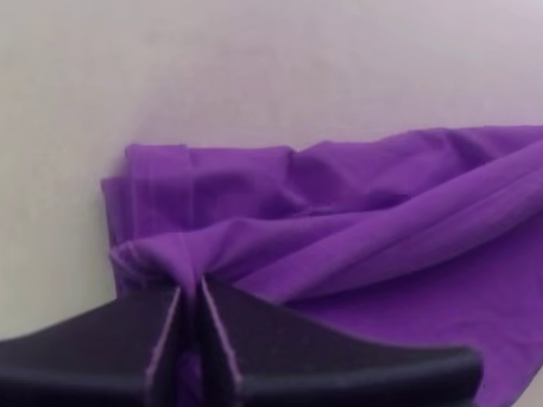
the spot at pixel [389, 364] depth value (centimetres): 4.5
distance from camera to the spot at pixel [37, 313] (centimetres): 12.6
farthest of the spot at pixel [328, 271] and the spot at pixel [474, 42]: spot at pixel [474, 42]
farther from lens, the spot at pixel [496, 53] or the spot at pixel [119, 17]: spot at pixel [496, 53]
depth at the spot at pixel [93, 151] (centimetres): 13.7
